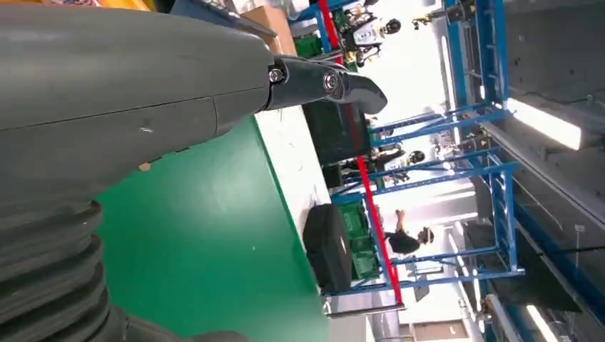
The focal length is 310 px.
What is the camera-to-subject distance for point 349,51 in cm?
318.8

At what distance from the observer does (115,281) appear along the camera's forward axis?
0.34 meters
